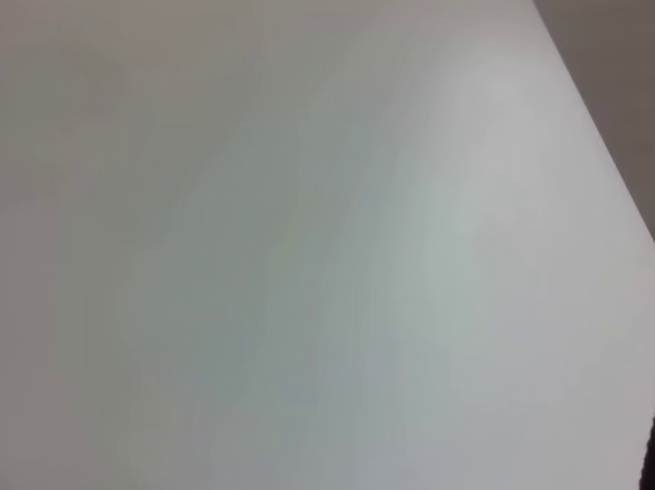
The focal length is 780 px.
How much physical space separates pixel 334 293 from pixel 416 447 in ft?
0.276

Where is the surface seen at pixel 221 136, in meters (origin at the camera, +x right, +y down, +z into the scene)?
(-0.059, -0.060, 0.437)

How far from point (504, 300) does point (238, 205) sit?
140mm

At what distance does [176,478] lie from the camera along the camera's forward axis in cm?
30.1

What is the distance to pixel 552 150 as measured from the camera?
17.58 inches

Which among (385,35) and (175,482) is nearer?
(175,482)

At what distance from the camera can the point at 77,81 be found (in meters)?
0.455

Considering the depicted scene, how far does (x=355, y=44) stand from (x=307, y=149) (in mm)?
106

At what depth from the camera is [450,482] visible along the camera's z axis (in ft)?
1.019

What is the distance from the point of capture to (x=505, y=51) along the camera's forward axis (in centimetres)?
50.8

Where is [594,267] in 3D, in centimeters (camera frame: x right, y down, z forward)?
(12.9, 1.1, 39.0)

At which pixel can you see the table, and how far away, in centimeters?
(337, 218), 40.2 centimeters

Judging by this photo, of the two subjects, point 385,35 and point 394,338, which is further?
point 385,35

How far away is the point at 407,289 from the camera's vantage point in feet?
1.226

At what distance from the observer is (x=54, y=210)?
1.275ft

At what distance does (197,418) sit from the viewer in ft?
1.047
